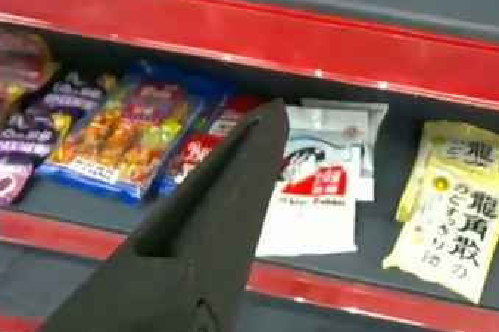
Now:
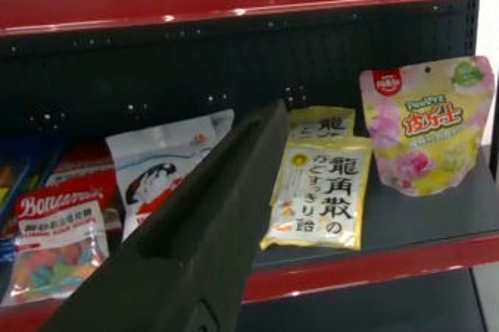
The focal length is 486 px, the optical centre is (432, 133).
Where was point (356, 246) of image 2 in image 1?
[475, 298]
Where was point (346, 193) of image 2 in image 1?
[479, 236]
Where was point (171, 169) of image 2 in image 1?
[320, 156]
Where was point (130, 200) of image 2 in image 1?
[278, 175]
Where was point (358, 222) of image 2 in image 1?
[484, 273]
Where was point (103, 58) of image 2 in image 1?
hidden
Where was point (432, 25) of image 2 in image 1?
out of view
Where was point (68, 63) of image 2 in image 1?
hidden
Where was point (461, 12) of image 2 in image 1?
out of view
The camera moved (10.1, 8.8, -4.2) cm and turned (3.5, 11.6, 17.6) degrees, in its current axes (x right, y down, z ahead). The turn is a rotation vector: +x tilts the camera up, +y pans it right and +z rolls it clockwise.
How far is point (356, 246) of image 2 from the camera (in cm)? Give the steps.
In image 1: (475, 298)
Lens distortion: small
With the camera's turn undone = (475, 298) rotated by (-3.5, -11.6, -17.6) degrees = (431, 324)
Disparity in y = 324 - 246 = 78 px
Pixels from centre = 324 - 133 = 191 px
Depth = (focal length * move down - pixels from centre * move ahead) / disparity = (486 * 8.8 - 191 * (-4.2)) / 78 = (4276.8 - (-802.2)) / 78 = 5079 / 78 = 65.1 cm
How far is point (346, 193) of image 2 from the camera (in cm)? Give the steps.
In image 1: (479, 236)
Lens distortion: small
With the camera's turn undone = (479, 236) rotated by (-3.5, -11.6, -17.6) degrees = (416, 262)
Disparity in x = 416 - 346 = 70 px
Pixels from centre = 416 - 432 = -16 px
Depth = (focal length * move right - pixels from centre * move ahead) / disparity = (486 * 10.1 - (-16) * (-4.2)) / 70 = (4908.6 - 67.2) / 70 = 4841.4 / 70 = 69.2 cm
